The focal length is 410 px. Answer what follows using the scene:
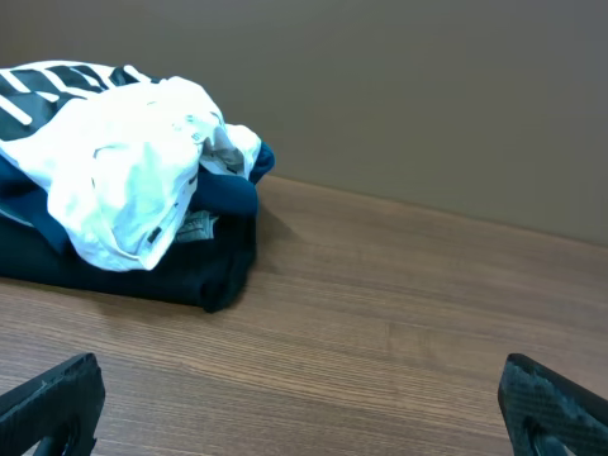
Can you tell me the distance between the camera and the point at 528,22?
19.59 inches

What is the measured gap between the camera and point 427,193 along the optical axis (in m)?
0.623

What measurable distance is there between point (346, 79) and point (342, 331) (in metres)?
0.346

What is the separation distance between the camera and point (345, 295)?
405mm

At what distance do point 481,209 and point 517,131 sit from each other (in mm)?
126

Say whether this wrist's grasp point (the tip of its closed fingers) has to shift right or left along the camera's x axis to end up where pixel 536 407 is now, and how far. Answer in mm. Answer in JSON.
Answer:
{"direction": "right", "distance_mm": 47}

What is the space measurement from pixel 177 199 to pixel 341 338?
178 mm

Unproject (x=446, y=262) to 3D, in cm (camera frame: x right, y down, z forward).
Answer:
(17.3, 4.2, 49.8)

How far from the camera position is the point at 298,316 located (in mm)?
366

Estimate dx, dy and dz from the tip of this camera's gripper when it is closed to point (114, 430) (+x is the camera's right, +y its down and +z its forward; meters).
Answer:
(-0.114, 0.088, 0.151)

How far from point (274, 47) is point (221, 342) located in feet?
1.285

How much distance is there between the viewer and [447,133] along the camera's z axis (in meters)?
0.575

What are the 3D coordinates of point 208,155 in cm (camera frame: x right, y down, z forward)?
(-8.7, -6.6, 37.6)

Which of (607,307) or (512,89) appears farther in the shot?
(512,89)

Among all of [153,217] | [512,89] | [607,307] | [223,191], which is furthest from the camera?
[512,89]

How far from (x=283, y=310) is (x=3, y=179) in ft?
0.814

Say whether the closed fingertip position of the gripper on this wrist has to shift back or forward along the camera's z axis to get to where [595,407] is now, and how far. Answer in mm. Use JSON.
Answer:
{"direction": "back", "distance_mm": 28}

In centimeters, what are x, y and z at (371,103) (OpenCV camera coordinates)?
(9.3, -17.1, 56.3)

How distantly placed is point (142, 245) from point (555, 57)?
21.15 inches

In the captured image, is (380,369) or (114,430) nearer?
(114,430)

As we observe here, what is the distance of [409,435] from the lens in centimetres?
28.3

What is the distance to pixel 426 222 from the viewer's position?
0.587m

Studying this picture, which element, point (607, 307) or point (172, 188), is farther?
point (607, 307)

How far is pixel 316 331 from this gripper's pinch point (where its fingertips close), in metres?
0.265

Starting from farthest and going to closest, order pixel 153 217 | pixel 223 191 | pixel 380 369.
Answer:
1. pixel 223 191
2. pixel 380 369
3. pixel 153 217

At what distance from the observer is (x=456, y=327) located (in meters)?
0.396

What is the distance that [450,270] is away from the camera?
486 millimetres
